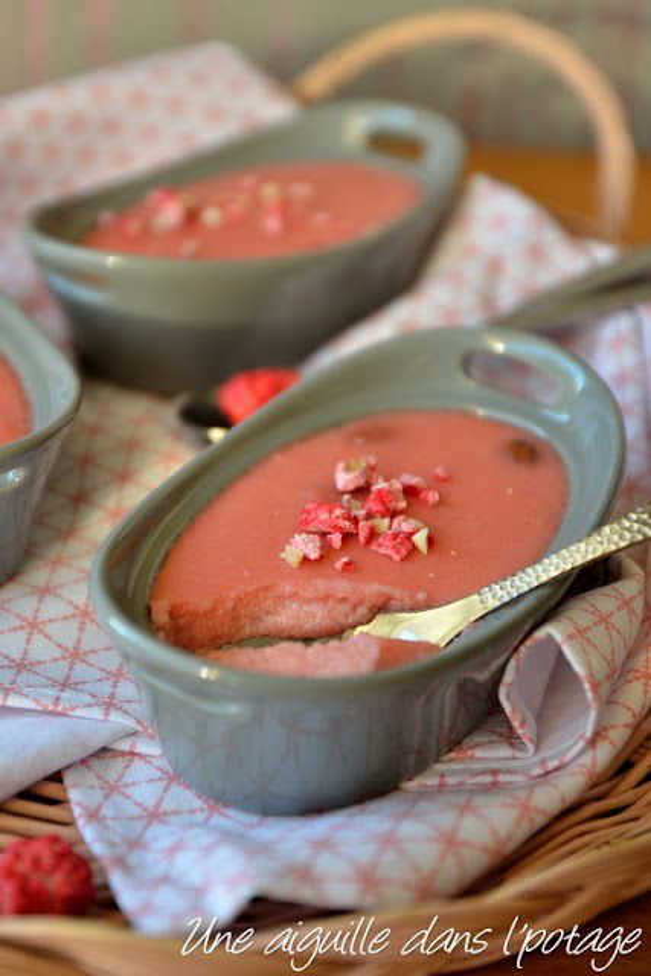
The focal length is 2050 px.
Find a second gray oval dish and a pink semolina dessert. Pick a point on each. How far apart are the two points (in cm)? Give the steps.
Second gray oval dish: pixel (378, 708), depth ≈ 43.2 cm
Pink semolina dessert: pixel (354, 542), depth ≈ 48.0 cm
Offset across the image ≈ 3.4 cm
Depth offset = 48.0 - 43.2 = 4.8 cm
Distance = √(offset across the image² + depth offset²) = √(3.4² + 4.8²) = 5.9 cm
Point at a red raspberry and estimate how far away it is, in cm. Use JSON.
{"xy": [252, 391], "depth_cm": 56.4}
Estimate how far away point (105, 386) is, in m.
0.606
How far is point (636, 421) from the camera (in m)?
0.568
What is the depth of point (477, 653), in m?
0.441
